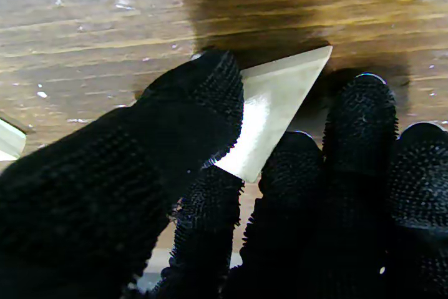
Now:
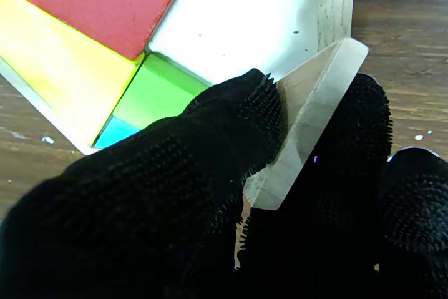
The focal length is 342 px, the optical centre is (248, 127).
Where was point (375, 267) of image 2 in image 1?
moved
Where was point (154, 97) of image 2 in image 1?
out of view
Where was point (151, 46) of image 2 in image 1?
out of view
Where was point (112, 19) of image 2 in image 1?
out of view
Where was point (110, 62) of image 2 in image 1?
out of view
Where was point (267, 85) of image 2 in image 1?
on the gripper
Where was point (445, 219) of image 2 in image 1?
on the gripper
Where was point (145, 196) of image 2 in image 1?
on the gripper
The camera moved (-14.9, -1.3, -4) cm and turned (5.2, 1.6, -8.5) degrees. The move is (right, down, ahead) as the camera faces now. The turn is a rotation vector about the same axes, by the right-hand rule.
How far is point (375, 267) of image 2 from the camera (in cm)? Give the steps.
In image 1: it moved, so can't triangulate
Depth: about 9.8 cm
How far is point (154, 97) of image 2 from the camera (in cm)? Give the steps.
In image 1: out of view, so can't triangulate
Depth: about 14.9 cm
